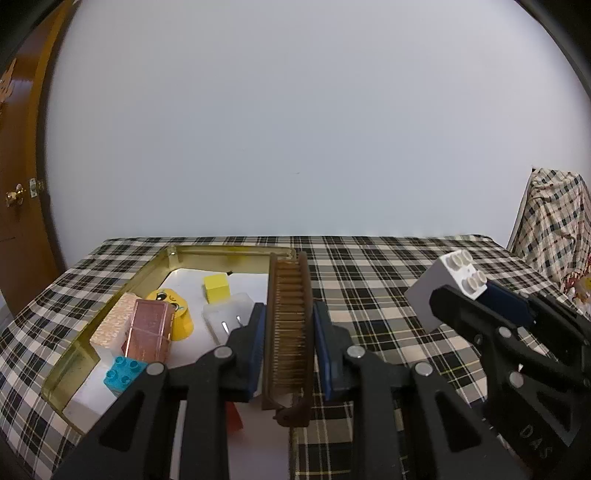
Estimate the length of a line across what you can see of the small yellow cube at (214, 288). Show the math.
Real span ~ 2.9 cm
Edge pixels: (204, 291), (229, 285)
Apparent span = sqrt((229 - 204)**2 + (291 - 285)**2) = 26 px
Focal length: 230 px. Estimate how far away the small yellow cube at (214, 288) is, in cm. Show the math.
Depth = focal length * real span / apparent span = 230 * 2.9 / 26 = 25.7 cm
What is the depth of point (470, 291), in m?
0.084
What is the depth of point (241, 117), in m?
0.381
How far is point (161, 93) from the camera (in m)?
0.340
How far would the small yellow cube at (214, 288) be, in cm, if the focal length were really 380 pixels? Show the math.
Depth = focal length * real span / apparent span = 380 * 2.9 / 26 = 42.4 cm
